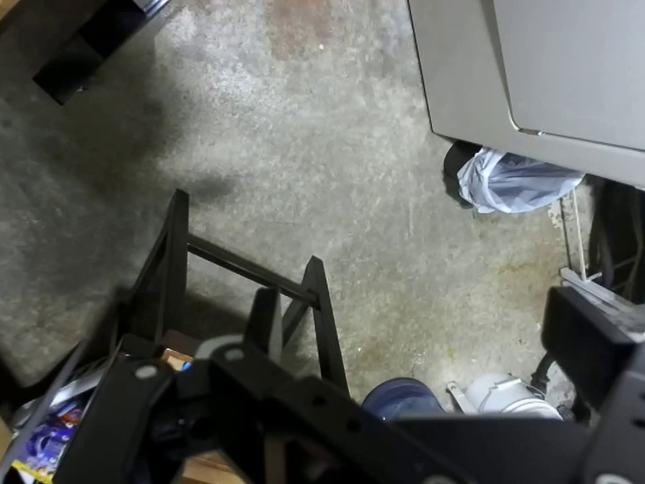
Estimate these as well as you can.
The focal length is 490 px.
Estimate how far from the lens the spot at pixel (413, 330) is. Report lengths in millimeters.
1631
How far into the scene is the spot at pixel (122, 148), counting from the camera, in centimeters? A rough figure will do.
123
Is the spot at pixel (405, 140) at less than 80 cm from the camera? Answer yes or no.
no
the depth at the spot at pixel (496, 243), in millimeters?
1606
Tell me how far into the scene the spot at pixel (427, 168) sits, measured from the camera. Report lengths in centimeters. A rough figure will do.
144
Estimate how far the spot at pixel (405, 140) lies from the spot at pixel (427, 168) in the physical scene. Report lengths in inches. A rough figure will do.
4
